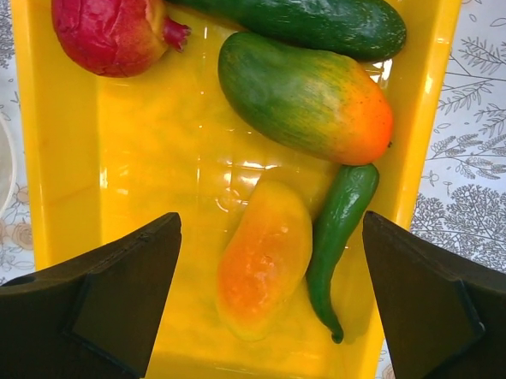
(1) To bring the red fruit near [115, 28] horizontally closer to the yellow mango, is moving it leftward in the image the wrong way? Format: JSON
Solution: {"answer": "yes"}
(2) Which way, left or right in the camera view, would the red fruit near [115, 28] need to slide to close the horizontal gap with the yellow mango? Format: JSON
Solution: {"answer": "right"}
(3) Suppose a haze effect is added that grows stronger toward the top of the picture; which of the red fruit near [115, 28] or the yellow mango looks hazier? Format: JSON
Solution: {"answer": "the red fruit"}
